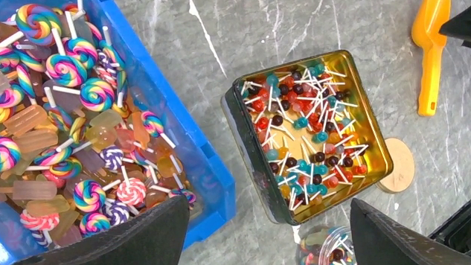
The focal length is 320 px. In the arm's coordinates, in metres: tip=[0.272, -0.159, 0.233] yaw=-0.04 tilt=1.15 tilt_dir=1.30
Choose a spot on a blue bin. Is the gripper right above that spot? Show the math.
Blue bin: at (215, 184)
Where the gripper would land: (181, 219)
Gap right in the picture: about 0.009 m
Gap up in the picture: about 0.026 m
Picture right, in the arm's axes = (cos(yaw), sin(yaw)) = (cos(-0.04), sin(-0.04)) = (0.999, -0.040)
Picture up, in the arm's axes = (-sin(yaw), cos(yaw)) = (0.040, 0.999)
Move = gap right * picture right + gap up * picture up = 0.009 * (0.999, -0.040) + 0.026 * (0.040, 0.999) = (0.010, 0.026) m
Target = tip + move = (0.272, -0.159) + (0.010, 0.026) = (0.282, -0.133) m
Length of the move = sqrt(0.010^2 + 0.026^2) = 0.028 m
Lined up (within 0.02 m)? 0.028 >= 0.02, so no
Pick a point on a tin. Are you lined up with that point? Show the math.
Tin: at (380, 154)
Where the gripper would land: (181, 219)
Gap right in the picture: about 0.243 m
Gap up in the picture: about 0.092 m
Picture right, in the arm's axes = (cos(yaw), sin(yaw)) = (cos(-0.04), sin(-0.04)) = (0.999, -0.040)
Picture up, in the arm's axes = (-sin(yaw), cos(yaw)) = (0.040, 0.999)
Move = gap right * picture right + gap up * picture up = 0.243 * (0.999, -0.040) + 0.092 * (0.040, 0.999) = (0.246, 0.082) m
Target = tip + move = (0.272, -0.159) + (0.246, 0.082) = (0.518, -0.077) m
Length of the move = sqrt(0.246^2 + 0.082^2) = 0.259 m
Lined up (within 0.02 m)? 0.259 >= 0.02, so no
